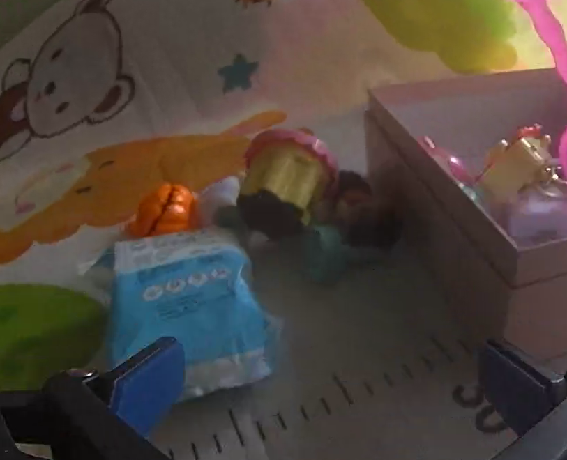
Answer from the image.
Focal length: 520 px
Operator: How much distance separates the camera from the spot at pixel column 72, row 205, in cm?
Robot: 39.4 centimetres
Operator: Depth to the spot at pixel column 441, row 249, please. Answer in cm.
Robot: 25.1 centimetres
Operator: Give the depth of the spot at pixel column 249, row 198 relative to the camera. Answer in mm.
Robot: 276 millimetres
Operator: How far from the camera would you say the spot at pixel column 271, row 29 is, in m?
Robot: 0.529 metres
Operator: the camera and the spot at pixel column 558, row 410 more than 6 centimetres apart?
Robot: Yes
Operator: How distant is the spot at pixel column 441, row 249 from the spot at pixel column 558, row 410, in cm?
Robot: 17.6 centimetres
